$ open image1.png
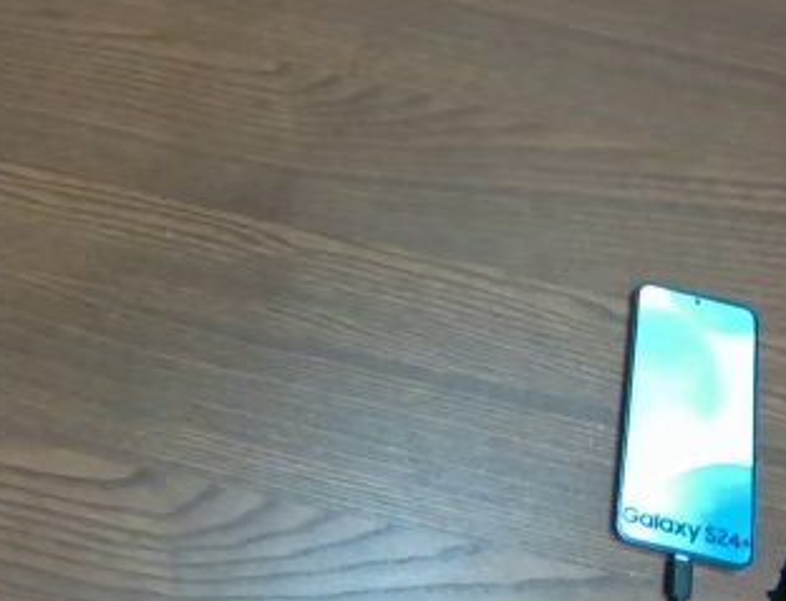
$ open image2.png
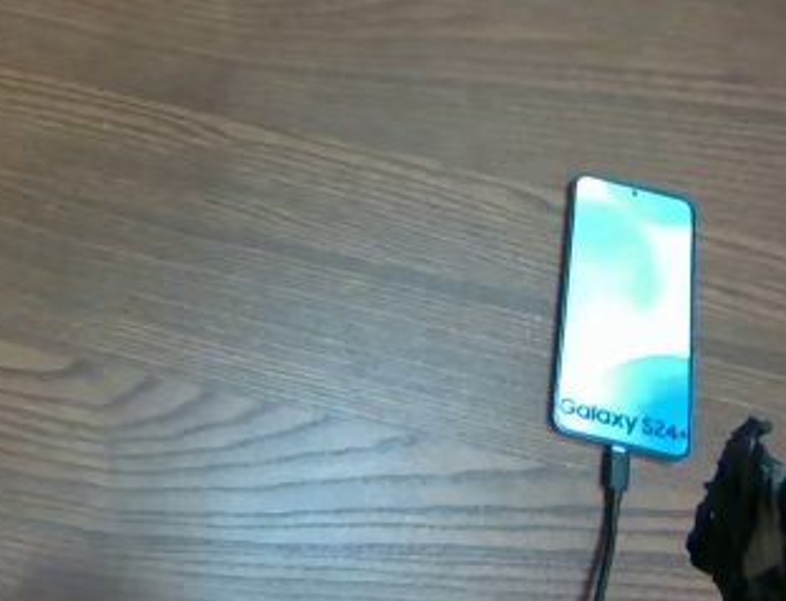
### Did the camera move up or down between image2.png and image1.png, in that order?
up

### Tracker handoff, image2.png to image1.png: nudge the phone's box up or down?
down

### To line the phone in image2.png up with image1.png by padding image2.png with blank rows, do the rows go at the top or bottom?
top

